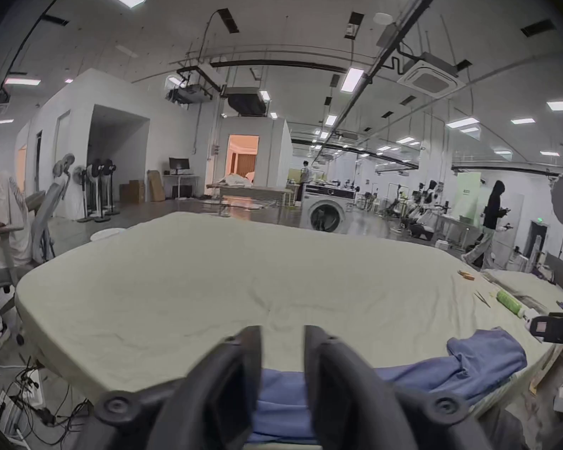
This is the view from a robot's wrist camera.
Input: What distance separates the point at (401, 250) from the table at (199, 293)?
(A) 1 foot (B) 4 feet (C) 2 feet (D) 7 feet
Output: (B) 4 feet
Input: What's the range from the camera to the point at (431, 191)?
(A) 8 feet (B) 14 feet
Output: (B) 14 feet
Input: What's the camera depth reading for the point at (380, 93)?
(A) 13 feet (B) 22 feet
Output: (B) 22 feet
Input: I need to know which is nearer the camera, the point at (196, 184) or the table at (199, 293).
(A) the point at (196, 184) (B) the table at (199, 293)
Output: (B) the table at (199, 293)
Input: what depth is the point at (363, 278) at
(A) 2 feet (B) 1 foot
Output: (A) 2 feet
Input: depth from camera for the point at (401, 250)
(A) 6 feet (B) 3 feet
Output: (B) 3 feet
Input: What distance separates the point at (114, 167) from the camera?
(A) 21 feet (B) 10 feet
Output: (B) 10 feet
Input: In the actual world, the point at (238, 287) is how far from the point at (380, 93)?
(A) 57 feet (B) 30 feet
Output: (B) 30 feet
